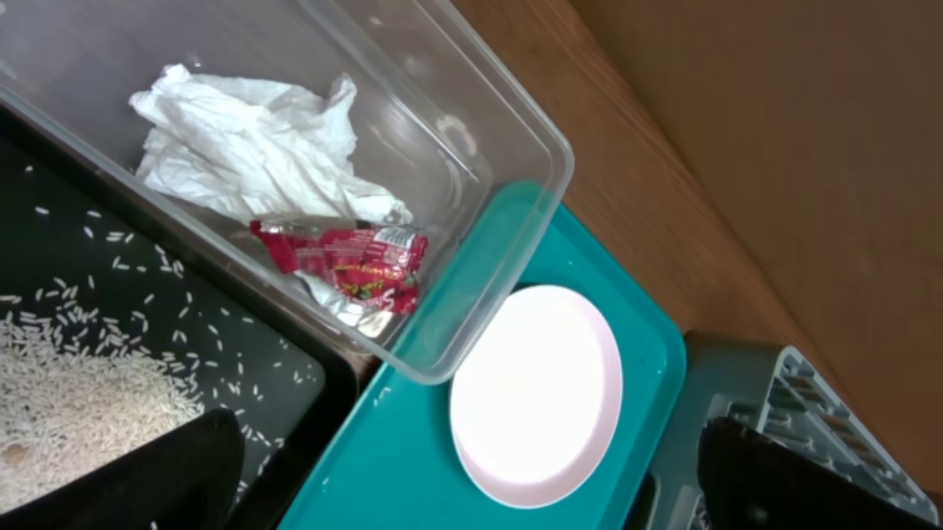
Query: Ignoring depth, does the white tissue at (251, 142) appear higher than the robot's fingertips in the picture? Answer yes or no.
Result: yes
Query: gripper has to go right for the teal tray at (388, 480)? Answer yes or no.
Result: no
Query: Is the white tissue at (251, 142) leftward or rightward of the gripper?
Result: left
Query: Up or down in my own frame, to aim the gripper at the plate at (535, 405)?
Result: down
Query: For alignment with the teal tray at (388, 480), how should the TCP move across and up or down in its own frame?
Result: left 2.5 inches, down 8.9 inches
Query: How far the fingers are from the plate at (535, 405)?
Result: 13.6 inches
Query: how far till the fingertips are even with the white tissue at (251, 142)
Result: 8.0 inches
